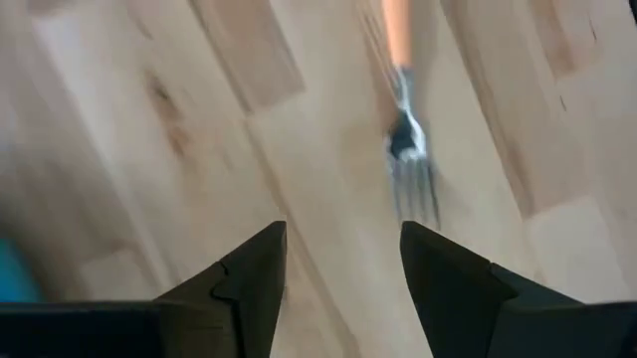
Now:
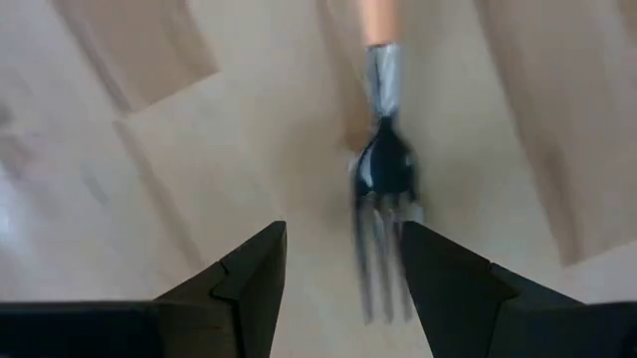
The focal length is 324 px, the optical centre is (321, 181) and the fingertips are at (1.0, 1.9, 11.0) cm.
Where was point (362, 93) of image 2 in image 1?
[392, 101]
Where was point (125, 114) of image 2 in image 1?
[248, 114]
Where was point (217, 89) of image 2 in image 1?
[305, 101]
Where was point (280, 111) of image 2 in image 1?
[342, 114]
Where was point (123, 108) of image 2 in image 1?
[246, 109]
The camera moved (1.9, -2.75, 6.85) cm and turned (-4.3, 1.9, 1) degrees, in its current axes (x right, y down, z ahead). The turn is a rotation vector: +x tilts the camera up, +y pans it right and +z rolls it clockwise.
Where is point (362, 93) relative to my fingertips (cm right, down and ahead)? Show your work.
Same point in image 1: (392, 101)
Lens distortion: small
Without the rotation = (392, 101) rotated by (4.3, -1.9, -1) degrees = (381, 74)
Disparity in x = 381 - 362 = 19 px
Pixels from centre = 381 - 321 = 60 px
Depth = (focal length * move right - pixels from centre * move ahead) / disparity = (324 * 1.9 - 60 * 6.85) / 19 = (615.6 - 411) / 19 = 204.6 / 19 = 10.8 cm
Right of the camera = (x - centre x) * depth / focal length = (362 - 321) * 10.8 / 324 = 1.4 cm
Down from the camera = (y - centre y) * depth / focal length = (93 - 181) * 10.8 / 324 = -2.9 cm
From the fingertips = (right, down, depth) - fingertips = (1.4, -2.9, 10.8) - (1.0, 1.9, 11.0) = (0.4, -4.8, -0.2) cm
Is that point where the fingertips would close? no
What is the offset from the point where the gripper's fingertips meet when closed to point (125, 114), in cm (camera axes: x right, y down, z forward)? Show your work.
Same point in image 1: (248, 114)
Lens distortion: small
Without the rotation = (248, 114) rotated by (4.3, -1.9, -1) degrees = (234, 89)
Disparity in x = 234 - 125 = 109 px
Pixels from centre = 234 - 321 = -87 px
Depth = (focal length * move right - pixels from centre * move ahead) / disparity = (324 * 1.9 - (-87) * 6.85) / 109 = (615.6 - (-595.95)) / 109 = 1211.55 / 109 = 11.1 cm
Right of the camera = (x - centre x) * depth / focal length = (125 - 321) * 11.1 / 324 = -6.7 cm
Down from the camera = (y - centre y) * depth / focal length = (114 - 181) * 11.1 / 324 = -2.3 cm
From the fingertips = (right, down, depth) - fingertips = (-6.7, -2.3, 11.1) - (1.0, 1.9, 11.0) = (-7.7, -4.2, 0.1) cm
Is that point where the fingertips would close? no
